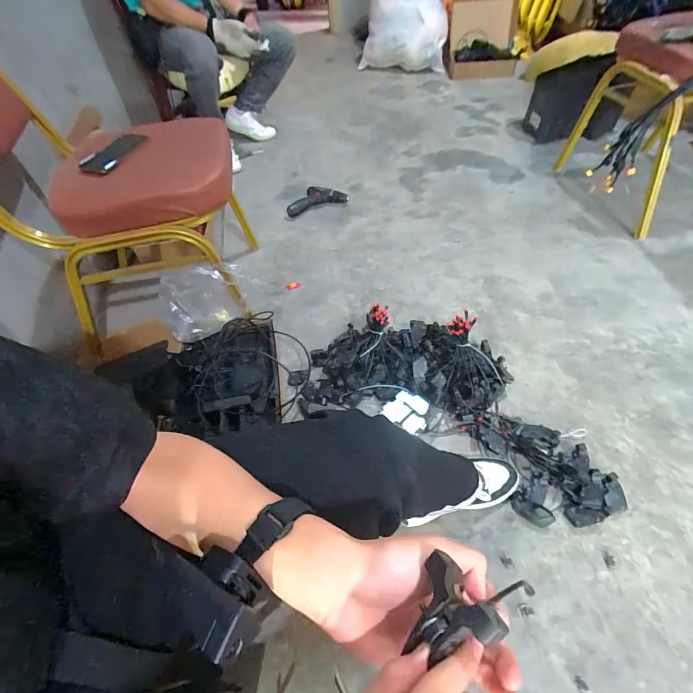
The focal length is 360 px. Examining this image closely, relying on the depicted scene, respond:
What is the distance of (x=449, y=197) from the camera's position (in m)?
1.510

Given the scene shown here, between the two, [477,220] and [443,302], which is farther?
[477,220]

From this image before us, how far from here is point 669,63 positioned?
3.858 ft

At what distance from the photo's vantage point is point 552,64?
5.450ft

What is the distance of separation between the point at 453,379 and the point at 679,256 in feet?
3.235

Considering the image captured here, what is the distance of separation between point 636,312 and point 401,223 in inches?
32.48

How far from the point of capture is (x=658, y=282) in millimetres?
1128

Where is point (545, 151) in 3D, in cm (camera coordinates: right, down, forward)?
(93.0, -91.1, 171.5)

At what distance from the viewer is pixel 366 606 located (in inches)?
8.49

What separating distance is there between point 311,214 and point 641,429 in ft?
4.317

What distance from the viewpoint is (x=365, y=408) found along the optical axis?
3.095ft

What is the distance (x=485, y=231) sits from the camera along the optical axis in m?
1.329

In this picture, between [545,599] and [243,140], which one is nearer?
[545,599]

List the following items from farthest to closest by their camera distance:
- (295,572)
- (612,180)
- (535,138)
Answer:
(535,138), (612,180), (295,572)

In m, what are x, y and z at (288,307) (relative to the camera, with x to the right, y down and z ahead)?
(-0.196, -0.130, 1.203)

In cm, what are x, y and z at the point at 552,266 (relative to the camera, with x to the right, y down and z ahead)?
(68.7, -26.4, 121.0)

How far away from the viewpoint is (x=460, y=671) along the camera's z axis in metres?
0.179

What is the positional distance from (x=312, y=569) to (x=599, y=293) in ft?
4.062

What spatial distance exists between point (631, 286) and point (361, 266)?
850 mm

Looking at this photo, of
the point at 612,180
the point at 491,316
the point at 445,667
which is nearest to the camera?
the point at 445,667

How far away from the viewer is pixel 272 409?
0.902 metres

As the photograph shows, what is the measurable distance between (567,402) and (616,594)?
41.0 cm

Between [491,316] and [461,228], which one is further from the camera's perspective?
[461,228]
